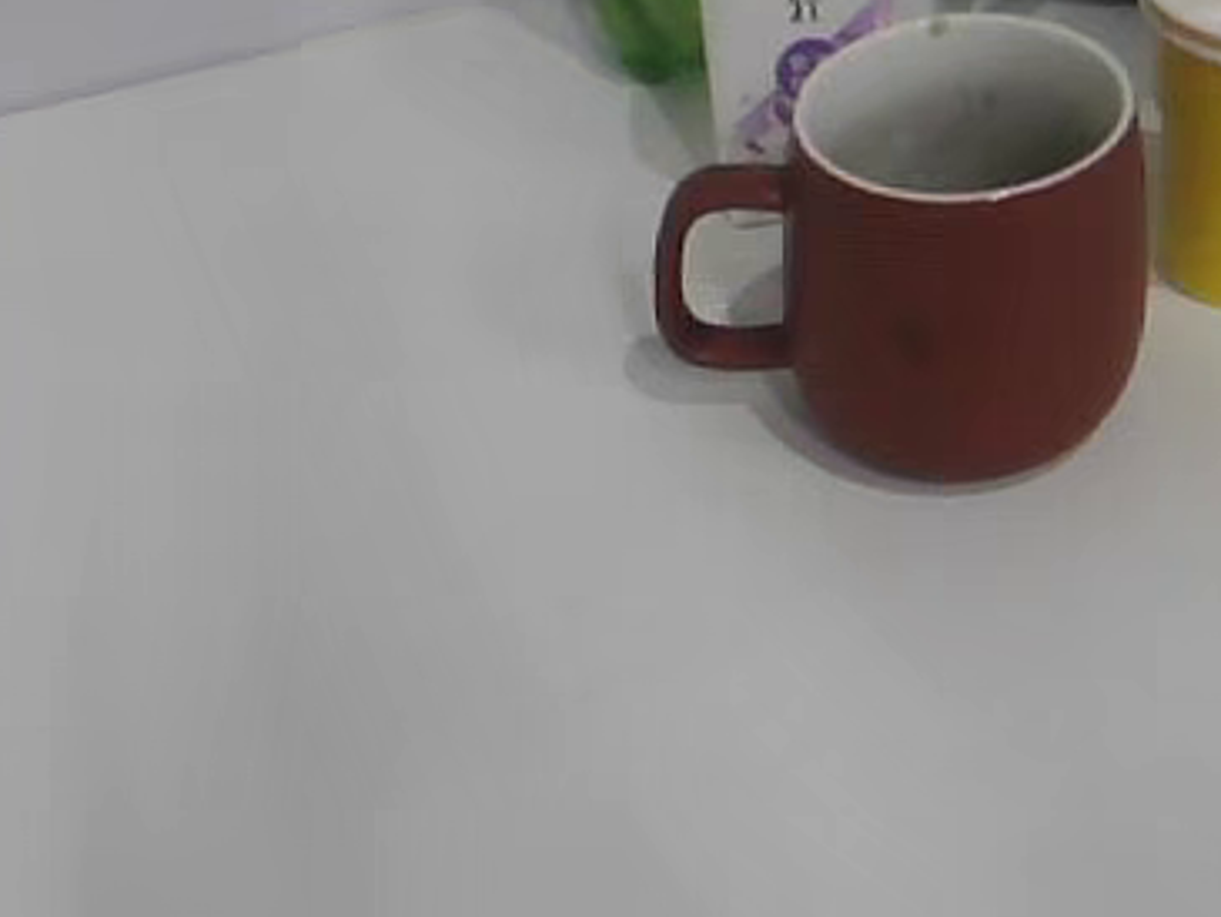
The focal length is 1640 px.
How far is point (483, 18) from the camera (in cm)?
59.2
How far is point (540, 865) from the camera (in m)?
0.348
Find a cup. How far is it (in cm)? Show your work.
Pixel: (971, 369)
Edge pixels: (657, 247), (1145, 247)
Span in the image = 1145 - 657 = 488 px
Physical span ~ 11.5 cm
Depth = focal length * physical span / span in the image = 1640 * 11.5 / 488 = 38.6 cm
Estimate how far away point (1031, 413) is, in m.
0.390
